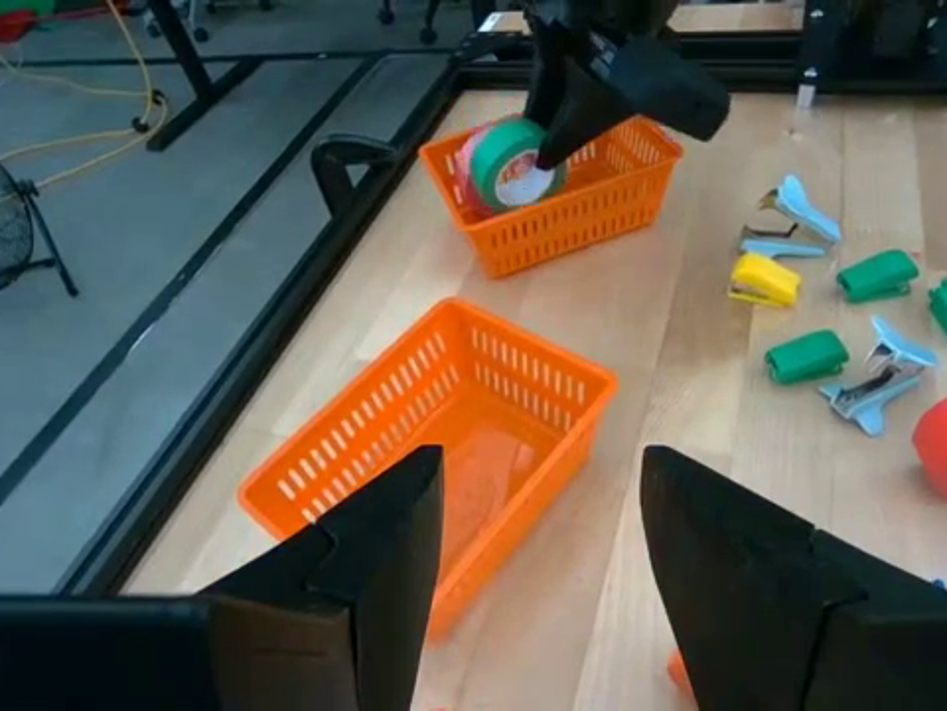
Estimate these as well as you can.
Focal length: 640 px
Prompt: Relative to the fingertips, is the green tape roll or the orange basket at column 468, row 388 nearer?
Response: The orange basket.

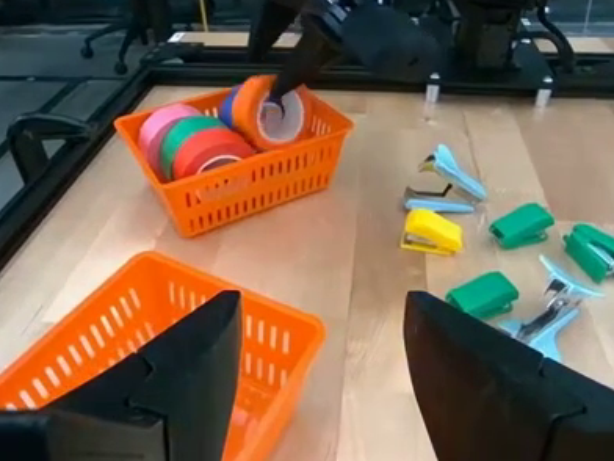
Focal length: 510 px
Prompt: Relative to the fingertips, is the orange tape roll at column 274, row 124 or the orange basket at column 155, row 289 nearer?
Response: The orange basket.

